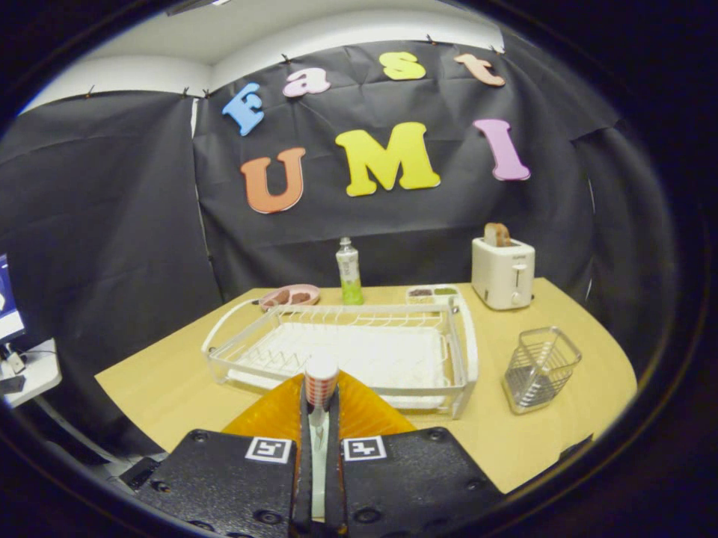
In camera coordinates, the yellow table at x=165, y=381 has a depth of 0.32 metres.
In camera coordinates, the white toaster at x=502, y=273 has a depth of 0.50 metres.
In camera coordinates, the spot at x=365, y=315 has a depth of 0.60 metres.
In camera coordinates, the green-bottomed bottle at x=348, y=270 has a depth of 0.67 metres.
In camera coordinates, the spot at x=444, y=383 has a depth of 0.31 metres.
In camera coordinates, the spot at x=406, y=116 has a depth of 0.75 metres.
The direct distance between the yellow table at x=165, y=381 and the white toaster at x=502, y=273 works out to 0.81 metres.
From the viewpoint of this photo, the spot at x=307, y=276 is 1.02 metres away.
